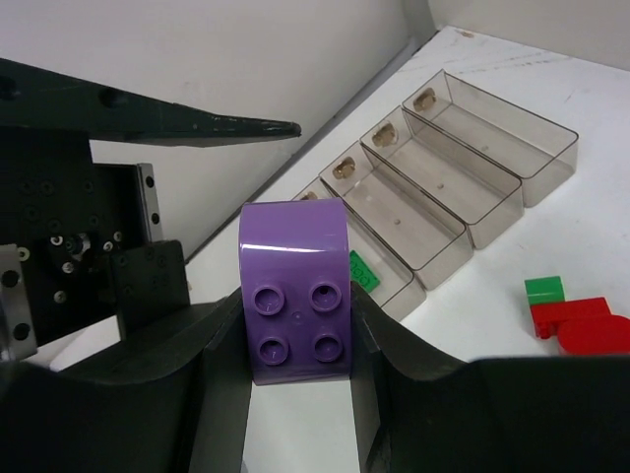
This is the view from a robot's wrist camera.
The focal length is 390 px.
**Question:** What's your best estimate of how long the purple brick at x=293, y=256 is?
**Answer:** 55 mm

**Question:** Which has the larger depth value, the purple brick at x=293, y=256 or the small red two-stud plastic brick at x=547, y=315?
**Answer:** The small red two-stud plastic brick

**Question:** Teleop here, how wide is the purple brick at x=293, y=256 so I can set the jaws?
**Answer:** 31 mm

**Question:** Taking depth into account, what's the distance between the purple brick at x=293, y=256 and the green brick at x=543, y=290?
**Answer:** 349 mm

